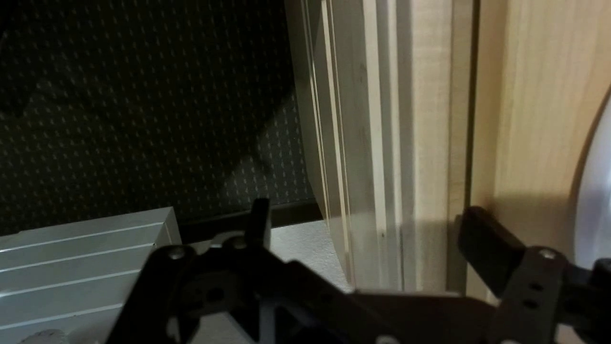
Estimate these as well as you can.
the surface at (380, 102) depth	21.7 cm
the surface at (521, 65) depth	12.4 cm
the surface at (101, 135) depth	84.2 cm
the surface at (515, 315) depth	8.0 cm
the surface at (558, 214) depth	14.7 cm
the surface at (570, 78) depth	12.6 cm
